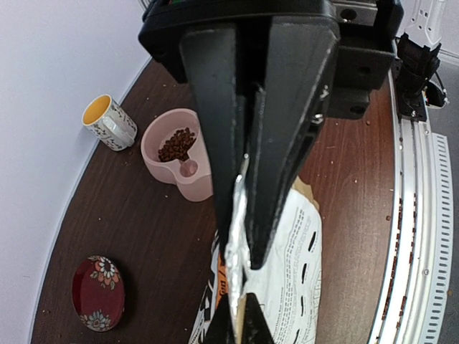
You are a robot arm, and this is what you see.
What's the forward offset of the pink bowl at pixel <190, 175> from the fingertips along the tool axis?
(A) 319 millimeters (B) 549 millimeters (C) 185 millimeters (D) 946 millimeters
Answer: A
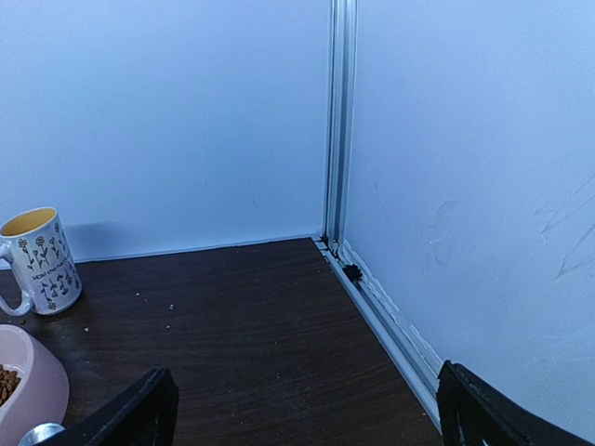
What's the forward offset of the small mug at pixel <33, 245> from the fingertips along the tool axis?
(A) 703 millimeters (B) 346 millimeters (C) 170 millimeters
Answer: C
